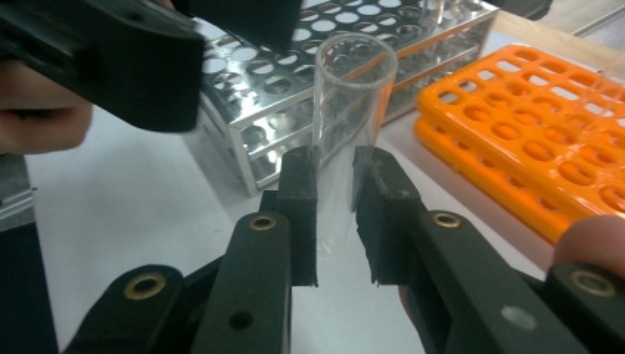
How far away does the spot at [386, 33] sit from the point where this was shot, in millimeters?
241 mm
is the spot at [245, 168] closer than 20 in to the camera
yes
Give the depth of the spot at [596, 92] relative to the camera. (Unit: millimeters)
223 mm
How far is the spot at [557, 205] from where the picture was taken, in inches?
7.1 in
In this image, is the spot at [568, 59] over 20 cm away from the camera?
yes
